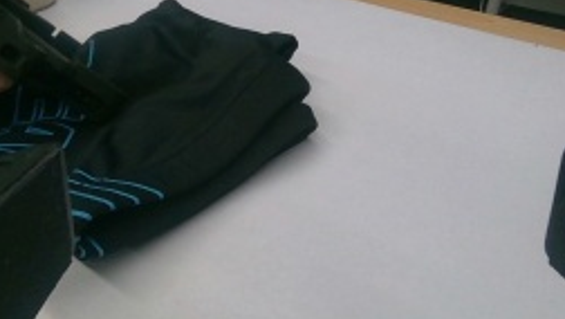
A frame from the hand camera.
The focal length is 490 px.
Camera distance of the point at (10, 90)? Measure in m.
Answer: 0.271 m
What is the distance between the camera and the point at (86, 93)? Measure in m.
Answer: 0.270 m
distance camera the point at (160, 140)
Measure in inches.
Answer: 10.1 in
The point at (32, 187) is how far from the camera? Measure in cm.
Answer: 7.1 cm
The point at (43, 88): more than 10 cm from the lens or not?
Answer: Yes
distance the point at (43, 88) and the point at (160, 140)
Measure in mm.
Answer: 72 mm
